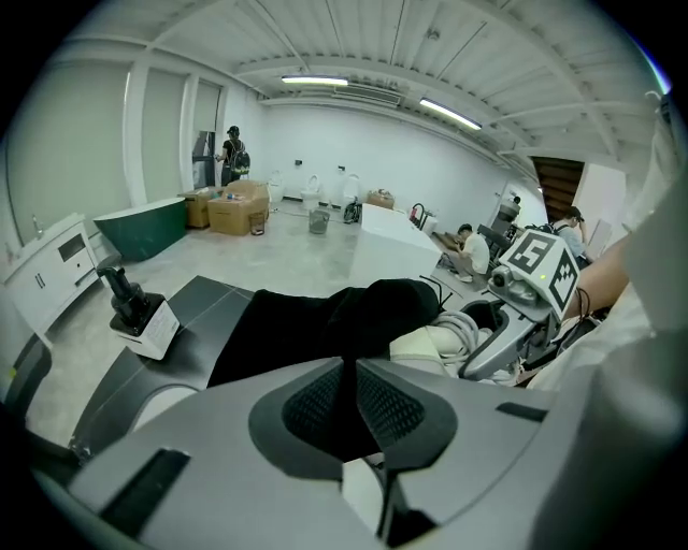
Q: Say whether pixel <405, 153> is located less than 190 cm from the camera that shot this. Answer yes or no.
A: No
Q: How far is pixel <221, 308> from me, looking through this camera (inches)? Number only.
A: 9
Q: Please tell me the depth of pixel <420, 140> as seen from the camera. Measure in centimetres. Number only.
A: 293
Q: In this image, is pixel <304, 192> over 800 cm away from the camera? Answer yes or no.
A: No
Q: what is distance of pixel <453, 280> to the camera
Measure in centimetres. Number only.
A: 220
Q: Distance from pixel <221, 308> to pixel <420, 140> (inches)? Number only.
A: 182
